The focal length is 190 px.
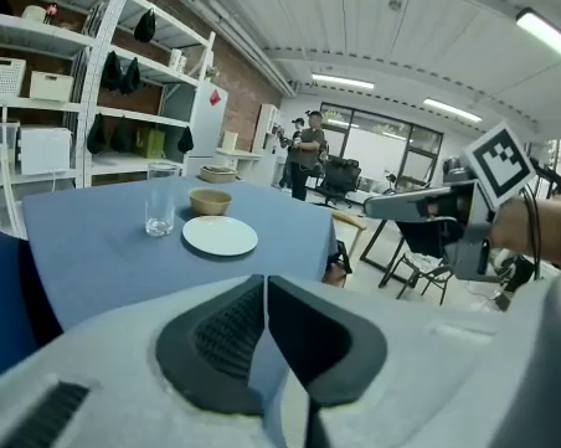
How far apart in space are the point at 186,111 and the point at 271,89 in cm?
343.9

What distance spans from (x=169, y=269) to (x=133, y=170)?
4.761ft

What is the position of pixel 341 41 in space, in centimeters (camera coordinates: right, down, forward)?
(107.3, -282.6, 206.3)

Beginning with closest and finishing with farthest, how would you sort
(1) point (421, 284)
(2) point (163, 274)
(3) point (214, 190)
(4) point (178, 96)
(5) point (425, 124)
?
1. (2) point (163, 274)
2. (3) point (214, 190)
3. (4) point (178, 96)
4. (1) point (421, 284)
5. (5) point (425, 124)

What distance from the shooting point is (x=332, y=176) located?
3.634 meters

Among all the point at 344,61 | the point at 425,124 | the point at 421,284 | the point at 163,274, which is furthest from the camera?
the point at 425,124

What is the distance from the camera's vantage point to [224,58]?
7.197 ft

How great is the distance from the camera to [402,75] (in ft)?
7.403

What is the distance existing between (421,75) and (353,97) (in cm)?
223.1

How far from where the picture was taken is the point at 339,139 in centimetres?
469.0

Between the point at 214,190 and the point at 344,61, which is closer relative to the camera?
the point at 214,190

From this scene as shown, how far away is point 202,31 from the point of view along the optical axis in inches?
62.84

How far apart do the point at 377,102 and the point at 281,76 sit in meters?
2.675

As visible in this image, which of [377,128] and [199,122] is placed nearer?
[199,122]

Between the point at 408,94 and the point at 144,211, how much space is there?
5.166 metres

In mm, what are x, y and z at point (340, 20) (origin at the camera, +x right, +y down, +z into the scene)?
(905, -2657, 1567)

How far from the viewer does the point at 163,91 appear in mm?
1539

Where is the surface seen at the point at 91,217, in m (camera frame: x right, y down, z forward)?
(-0.371, 0.007, 0.272)

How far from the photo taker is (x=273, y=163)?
3909 millimetres

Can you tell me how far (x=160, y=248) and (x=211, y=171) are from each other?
512 mm

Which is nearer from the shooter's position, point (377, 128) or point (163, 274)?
point (163, 274)

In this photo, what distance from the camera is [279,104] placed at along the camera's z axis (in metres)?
4.766

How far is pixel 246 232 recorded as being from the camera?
415 millimetres
